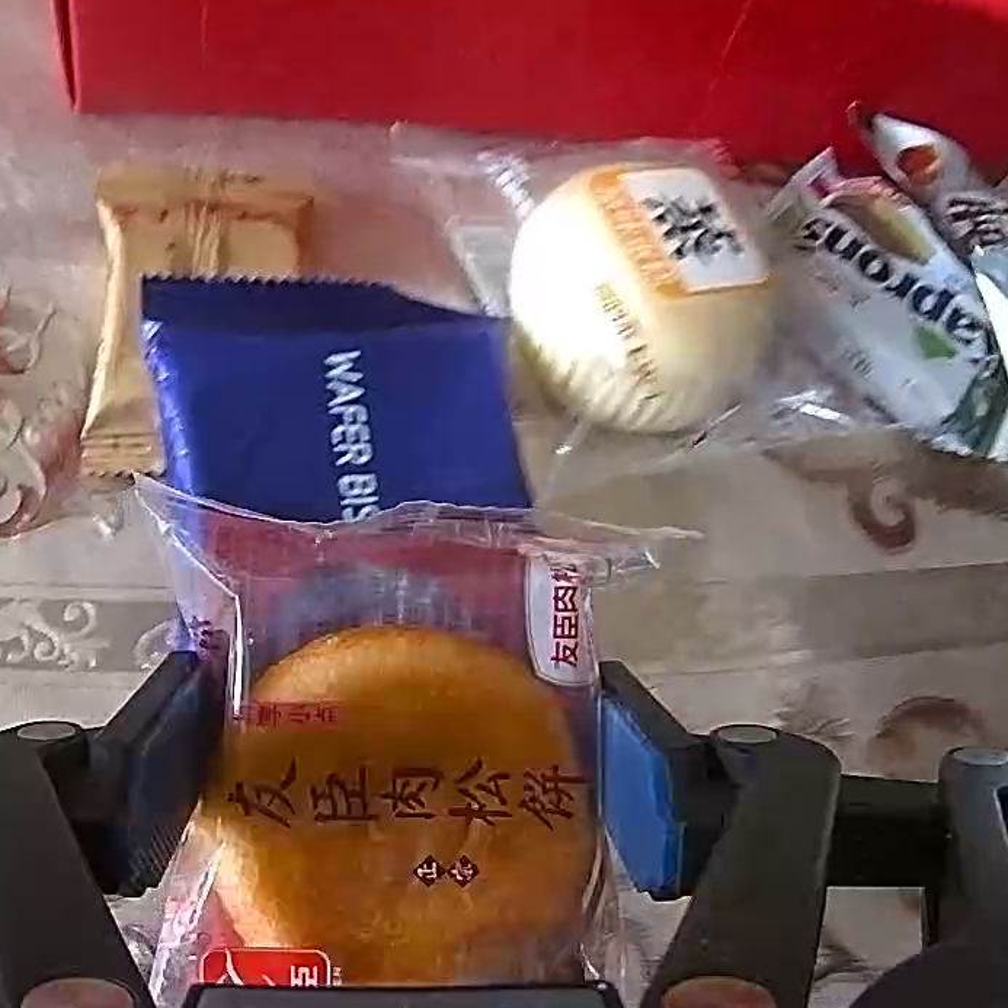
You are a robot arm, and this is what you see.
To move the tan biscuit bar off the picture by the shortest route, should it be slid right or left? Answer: left
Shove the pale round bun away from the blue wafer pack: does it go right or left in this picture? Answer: right
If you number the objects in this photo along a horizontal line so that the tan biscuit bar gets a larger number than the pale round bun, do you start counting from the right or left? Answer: right
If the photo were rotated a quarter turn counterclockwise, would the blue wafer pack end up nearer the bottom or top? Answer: bottom
